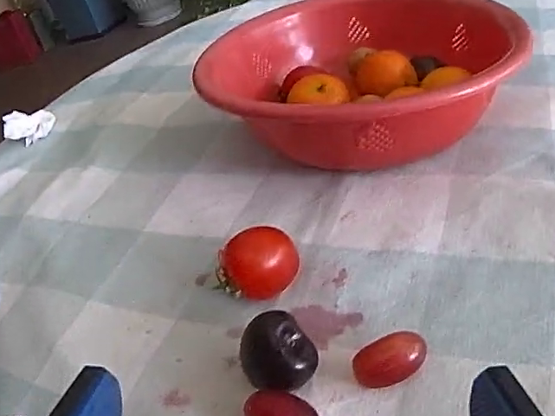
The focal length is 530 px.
I'd like to know the width of the large red tomato at pixel (258, 261). [meters] Answer in JSON.
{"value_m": 0.03}
Give an estimate of the distance between the reddish stain at pixel (331, 328) and the large red tomato at pixel (258, 261). [meters] Answer in JSON.
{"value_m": 0.04}
The red bowl and the large red tomato at pixel (258, 261): which one is nearer to the camera? Answer in JSON.
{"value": "large red tomato"}
The reddish stain at pixel (331, 328) is how far from the camera (meters)? Answer in JSON.
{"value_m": 0.21}
